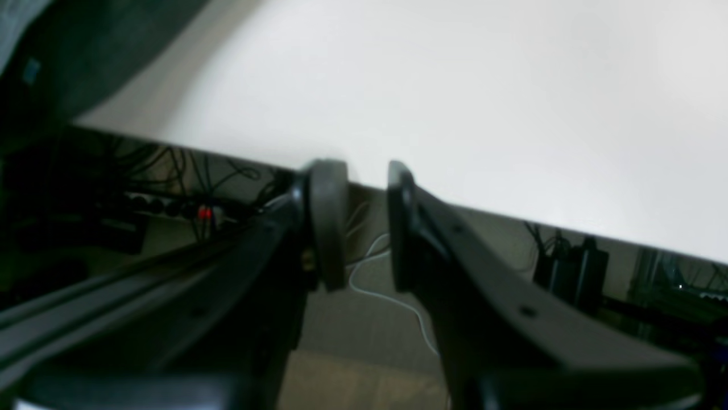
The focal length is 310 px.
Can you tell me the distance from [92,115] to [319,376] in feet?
3.134

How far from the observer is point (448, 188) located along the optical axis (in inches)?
5.23

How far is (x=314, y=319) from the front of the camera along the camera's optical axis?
2.962 feet

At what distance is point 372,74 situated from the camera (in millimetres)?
129

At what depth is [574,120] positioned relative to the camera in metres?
0.133

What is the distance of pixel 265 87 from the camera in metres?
0.127

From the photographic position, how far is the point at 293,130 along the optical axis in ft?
0.421

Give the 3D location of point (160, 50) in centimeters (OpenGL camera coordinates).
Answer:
(-8.1, 6.2, -12.3)

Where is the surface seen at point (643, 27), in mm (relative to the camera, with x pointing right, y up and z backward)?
(120, 77, -132)

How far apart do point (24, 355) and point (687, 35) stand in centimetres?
33.7

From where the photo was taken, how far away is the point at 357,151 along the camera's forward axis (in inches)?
5.12

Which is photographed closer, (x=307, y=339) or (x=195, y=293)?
(x=195, y=293)

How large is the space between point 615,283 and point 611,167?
1060 millimetres

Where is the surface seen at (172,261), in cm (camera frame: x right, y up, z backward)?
(-18.5, -5.4, -30.0)

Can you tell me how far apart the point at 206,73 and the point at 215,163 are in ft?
2.624

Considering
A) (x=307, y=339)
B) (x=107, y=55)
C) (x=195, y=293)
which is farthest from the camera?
(x=307, y=339)

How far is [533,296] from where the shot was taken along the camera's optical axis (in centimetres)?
6.1

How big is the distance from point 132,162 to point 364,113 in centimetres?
93.0

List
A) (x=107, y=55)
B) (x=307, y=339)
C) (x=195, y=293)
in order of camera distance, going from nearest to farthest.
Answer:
(x=195, y=293), (x=107, y=55), (x=307, y=339)

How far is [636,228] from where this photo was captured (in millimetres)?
136

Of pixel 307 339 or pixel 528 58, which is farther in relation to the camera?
pixel 307 339

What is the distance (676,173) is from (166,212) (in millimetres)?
898

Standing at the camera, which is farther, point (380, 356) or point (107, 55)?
point (380, 356)
